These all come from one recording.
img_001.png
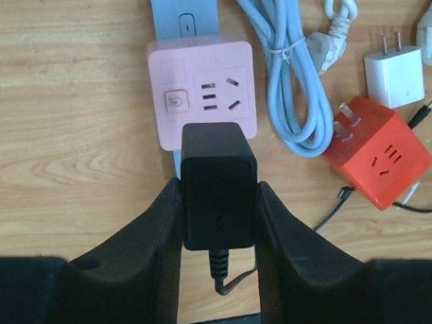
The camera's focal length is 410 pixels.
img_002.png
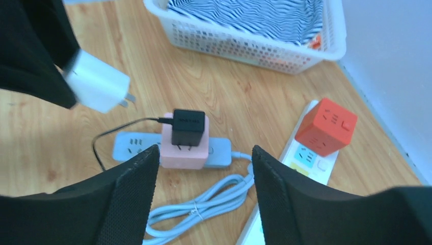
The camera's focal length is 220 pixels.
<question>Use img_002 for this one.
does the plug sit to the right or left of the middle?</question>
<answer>left</answer>
